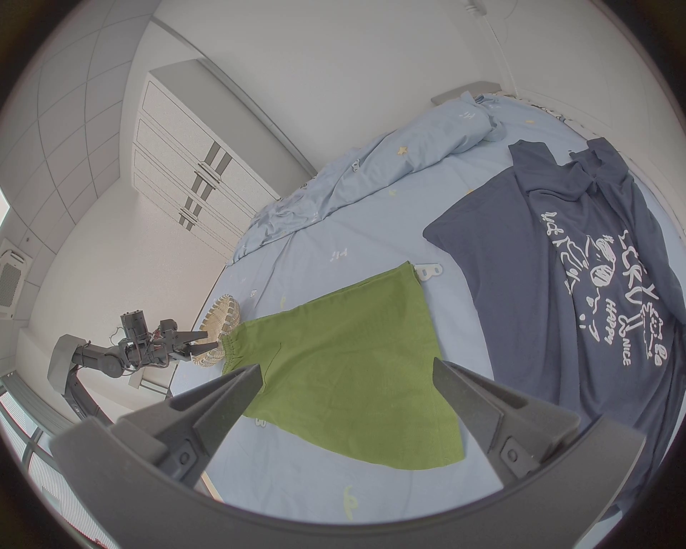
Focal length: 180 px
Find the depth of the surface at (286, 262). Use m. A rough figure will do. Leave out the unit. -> 0.62
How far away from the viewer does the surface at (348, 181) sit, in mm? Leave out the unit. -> 577
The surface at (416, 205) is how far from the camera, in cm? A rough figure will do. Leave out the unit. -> 38
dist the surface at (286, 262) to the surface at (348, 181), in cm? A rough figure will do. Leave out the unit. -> 35
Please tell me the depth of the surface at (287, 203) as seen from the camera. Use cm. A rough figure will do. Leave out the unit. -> 91
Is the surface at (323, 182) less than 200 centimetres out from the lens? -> yes
